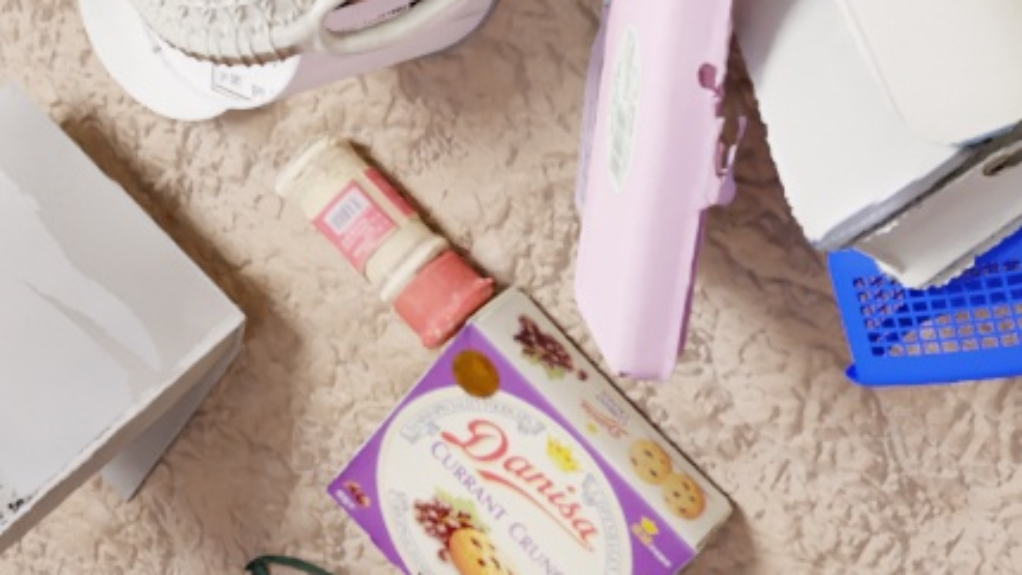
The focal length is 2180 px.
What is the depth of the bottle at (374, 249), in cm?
99.0
